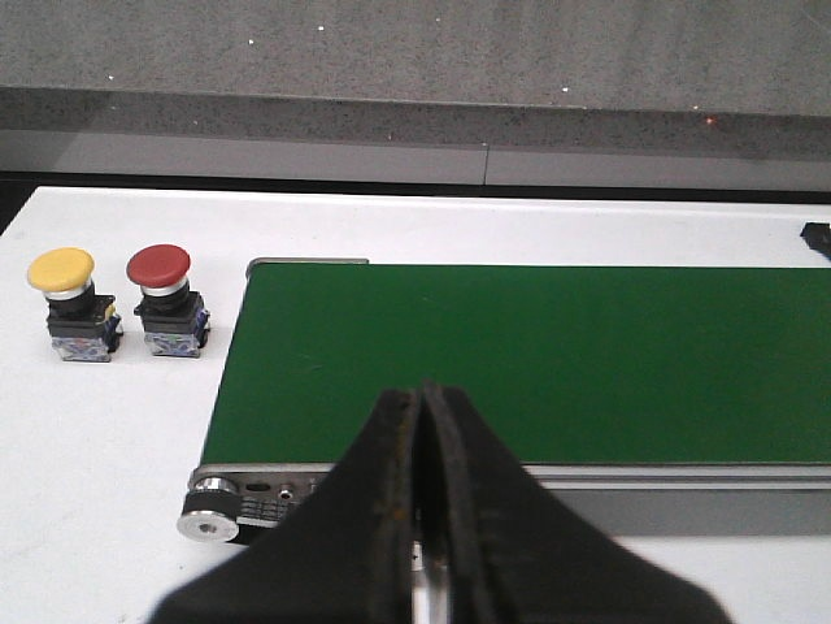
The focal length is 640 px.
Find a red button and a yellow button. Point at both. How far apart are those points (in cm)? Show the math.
Red button: at (160, 265), depth ≈ 40.3 cm
Yellow button: at (61, 269), depth ≈ 39.7 cm
Gap in the image plane ≈ 5.8 cm
Depth gap = 40.3 - 39.7 = 0.6 cm
Straight-line distance = sqrt(gap in the image plane^2 + depth gap^2) = sqrt(5.8^2 + 0.6^2) = 5.8 cm
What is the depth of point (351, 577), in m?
0.061
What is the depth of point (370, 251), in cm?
53.8
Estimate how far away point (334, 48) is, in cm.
60.9
